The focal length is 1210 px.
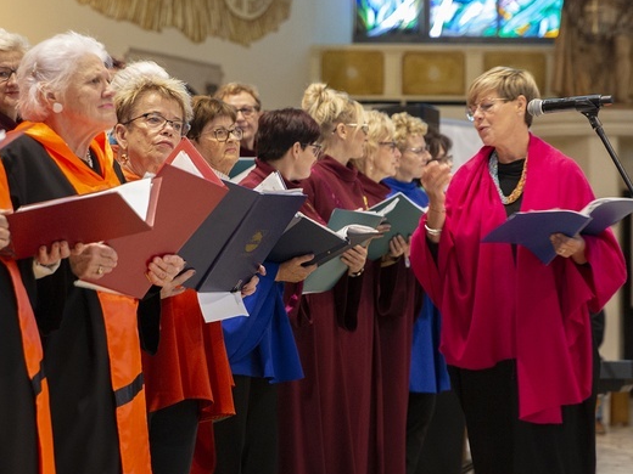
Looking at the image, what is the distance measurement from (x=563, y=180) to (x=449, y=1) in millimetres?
9237

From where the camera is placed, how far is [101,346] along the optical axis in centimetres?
304

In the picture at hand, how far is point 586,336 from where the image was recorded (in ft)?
13.4

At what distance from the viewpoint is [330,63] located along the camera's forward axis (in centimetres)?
1228

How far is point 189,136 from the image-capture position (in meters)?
4.20

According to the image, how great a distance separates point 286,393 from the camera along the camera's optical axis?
14.6 feet

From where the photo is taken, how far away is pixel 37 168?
9.67 feet

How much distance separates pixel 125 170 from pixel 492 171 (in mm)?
1345

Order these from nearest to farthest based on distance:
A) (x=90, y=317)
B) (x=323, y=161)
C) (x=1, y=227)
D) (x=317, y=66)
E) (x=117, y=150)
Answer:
1. (x=1, y=227)
2. (x=90, y=317)
3. (x=117, y=150)
4. (x=323, y=161)
5. (x=317, y=66)

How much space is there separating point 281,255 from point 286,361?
0.45 meters

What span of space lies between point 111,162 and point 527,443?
1.68 m

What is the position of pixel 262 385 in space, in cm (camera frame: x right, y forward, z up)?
(-19, 416, -51)

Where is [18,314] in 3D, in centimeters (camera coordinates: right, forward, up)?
(-67, 270, -17)

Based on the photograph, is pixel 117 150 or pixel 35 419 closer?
pixel 35 419

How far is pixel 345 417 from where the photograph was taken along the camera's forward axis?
4.70m

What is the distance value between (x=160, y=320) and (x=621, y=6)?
940 cm

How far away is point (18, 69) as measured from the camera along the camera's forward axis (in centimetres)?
323

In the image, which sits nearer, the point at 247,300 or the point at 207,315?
the point at 207,315

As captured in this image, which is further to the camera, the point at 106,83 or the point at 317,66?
the point at 317,66

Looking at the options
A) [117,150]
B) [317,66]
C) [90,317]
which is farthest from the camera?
[317,66]

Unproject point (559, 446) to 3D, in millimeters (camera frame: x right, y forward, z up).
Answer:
(803, 4006, -694)

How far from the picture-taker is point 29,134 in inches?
119

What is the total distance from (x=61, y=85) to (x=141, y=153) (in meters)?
0.52
